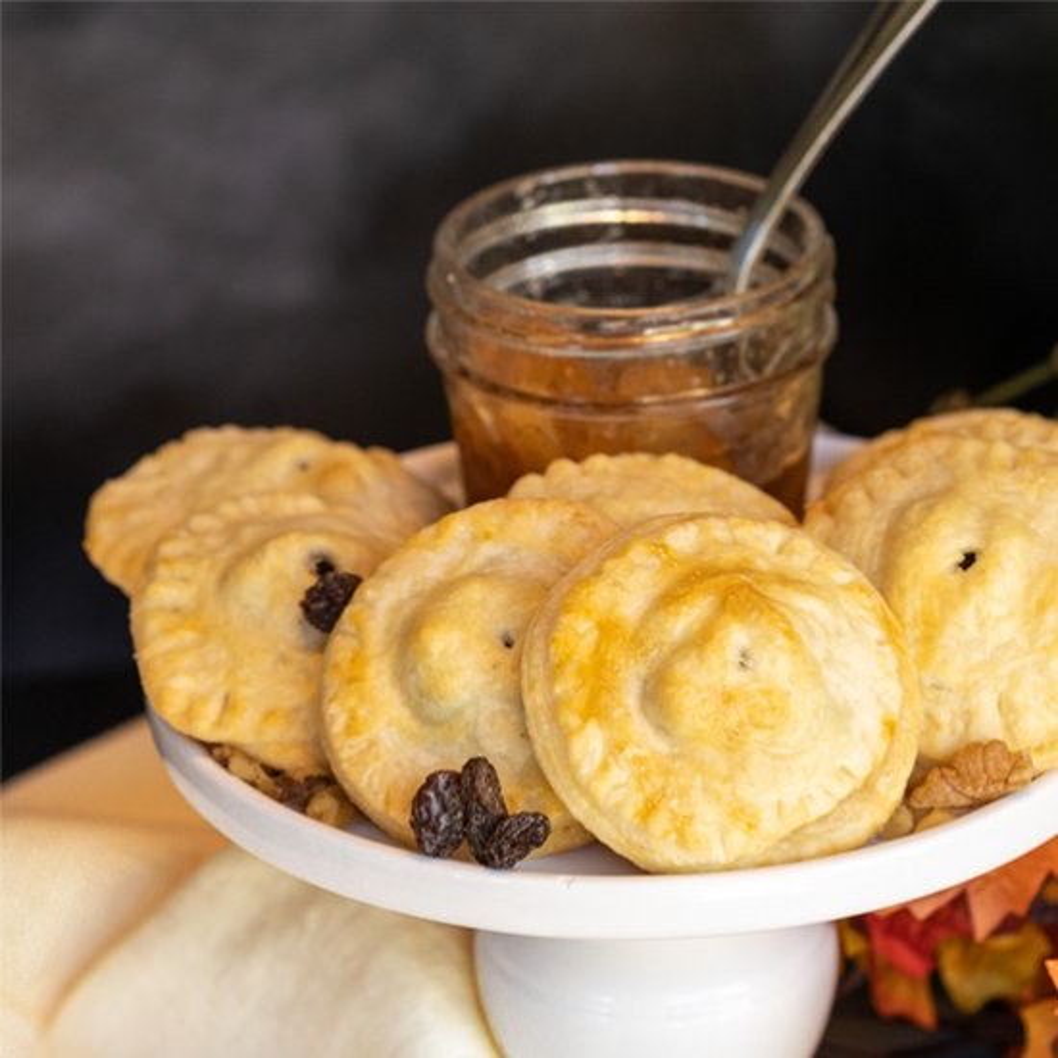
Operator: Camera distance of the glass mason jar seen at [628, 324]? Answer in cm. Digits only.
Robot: 48.8
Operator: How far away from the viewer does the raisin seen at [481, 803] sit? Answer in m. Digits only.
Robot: 0.424
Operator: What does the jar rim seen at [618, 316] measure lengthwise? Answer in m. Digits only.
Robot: 0.070
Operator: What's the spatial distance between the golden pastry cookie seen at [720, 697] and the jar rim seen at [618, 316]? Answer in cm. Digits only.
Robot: 9.0
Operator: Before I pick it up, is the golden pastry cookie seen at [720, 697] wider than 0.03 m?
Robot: Yes
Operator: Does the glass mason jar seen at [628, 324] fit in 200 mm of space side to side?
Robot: Yes
